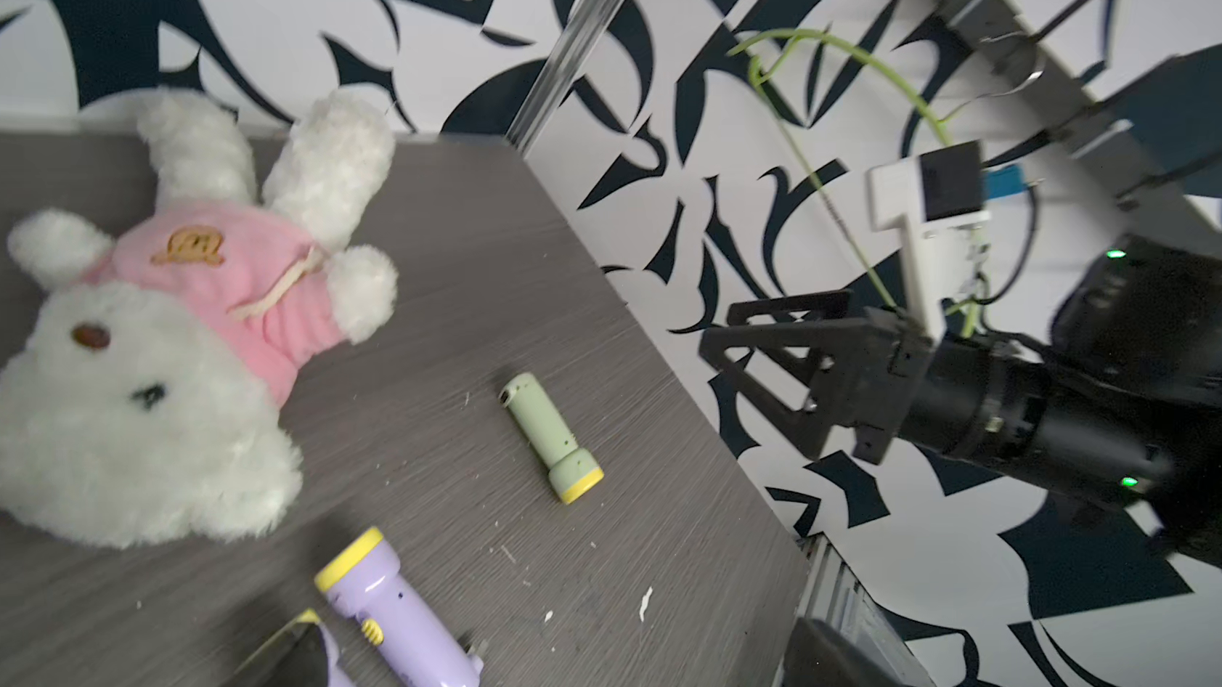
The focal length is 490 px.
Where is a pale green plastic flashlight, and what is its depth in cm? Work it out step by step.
Location: (576, 471)
Edge pixels: (507, 383), (586, 491)
Span in the image = √((586 - 507)² + (491 - 383)²) = 134 px
True span ≈ 12.1 cm
Distance from the camera = focal length × true span / span in the image = 490 × 12.1 / 134 = 44.2 cm
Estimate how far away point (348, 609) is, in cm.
29.7
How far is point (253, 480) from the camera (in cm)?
26.2
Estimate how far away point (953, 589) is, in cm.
63.2
